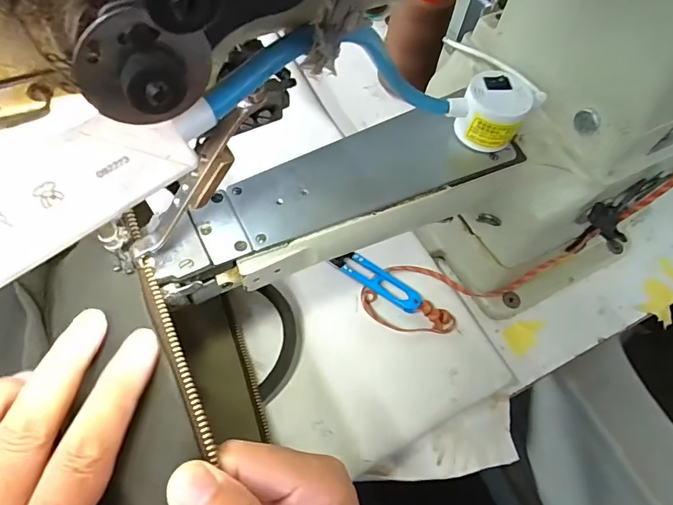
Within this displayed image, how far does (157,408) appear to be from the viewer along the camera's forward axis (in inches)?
7.63

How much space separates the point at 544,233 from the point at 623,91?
0.104 metres

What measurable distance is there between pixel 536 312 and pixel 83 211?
1.211ft

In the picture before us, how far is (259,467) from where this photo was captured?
19.2 centimetres

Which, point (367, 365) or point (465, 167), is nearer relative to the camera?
point (465, 167)

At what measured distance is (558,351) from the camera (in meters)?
0.382

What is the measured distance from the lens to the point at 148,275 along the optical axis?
0.714 feet

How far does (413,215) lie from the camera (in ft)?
0.900

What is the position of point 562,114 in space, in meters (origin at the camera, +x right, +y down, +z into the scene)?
(0.135, -0.083, 0.276)

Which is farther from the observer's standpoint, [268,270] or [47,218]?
[268,270]

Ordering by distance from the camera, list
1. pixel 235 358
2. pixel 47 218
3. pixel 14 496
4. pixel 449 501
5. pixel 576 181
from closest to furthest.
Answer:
pixel 47 218, pixel 14 496, pixel 576 181, pixel 235 358, pixel 449 501

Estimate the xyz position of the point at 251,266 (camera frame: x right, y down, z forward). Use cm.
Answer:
(-4.5, 0.7, 23.9)

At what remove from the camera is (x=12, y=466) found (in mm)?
164

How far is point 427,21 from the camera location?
1.403ft

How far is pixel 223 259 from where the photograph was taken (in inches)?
9.06

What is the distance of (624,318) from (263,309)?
1.022 ft

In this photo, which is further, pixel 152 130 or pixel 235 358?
pixel 235 358

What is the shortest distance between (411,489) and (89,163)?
0.400m

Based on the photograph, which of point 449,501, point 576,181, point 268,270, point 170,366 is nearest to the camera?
point 170,366

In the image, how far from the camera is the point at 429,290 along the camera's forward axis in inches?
14.63

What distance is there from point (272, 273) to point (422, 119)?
0.441ft

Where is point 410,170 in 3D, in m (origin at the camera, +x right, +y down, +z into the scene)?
(0.044, -0.049, 0.271)

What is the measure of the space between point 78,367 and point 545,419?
2.003 feet
